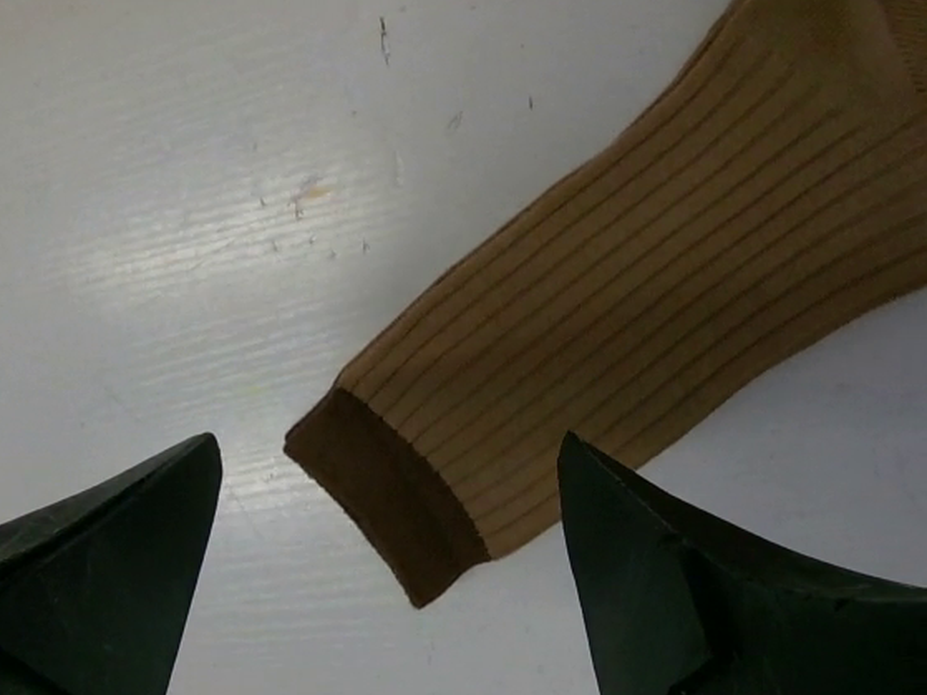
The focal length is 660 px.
Q1. How far does the camera sit from the tan-brown sock located at <752, 218> in mm? Answer in JSON.
A1. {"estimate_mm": 157}

Q2. camera to the darker brown cuff located at <398, 500> distance pls
Give it in mm. Answer in JSON.
A2. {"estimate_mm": 197}

Q3. How long is the darker brown cuff located at <398, 500> in reality in mm? Answer in JSON.
A3. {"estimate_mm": 68}

Q4. distance the tan-brown sock located at <752, 218> and the darker brown cuff located at <398, 500>
Give it in mm. Answer in JSON.
A4. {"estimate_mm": 122}

